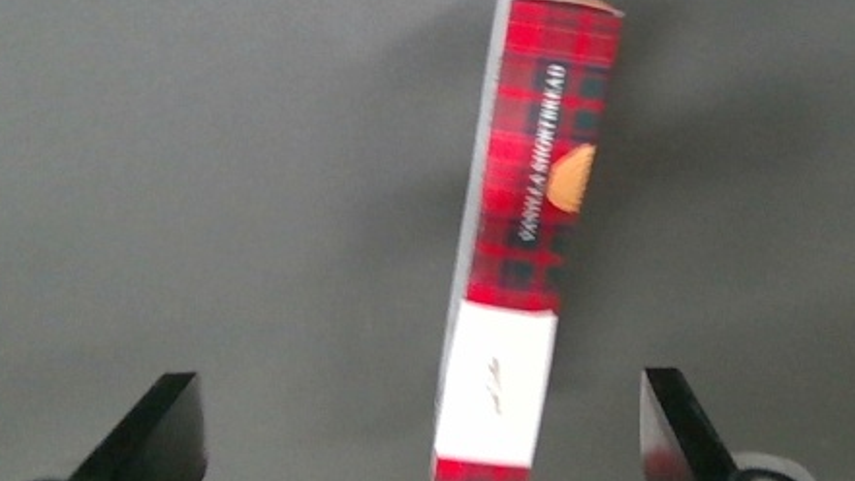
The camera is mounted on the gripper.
Lateral offset, tool tip to the red cookie box at 526,237?
1) 33 millimeters to the right 2) 33 millimeters to the left
Answer: 1
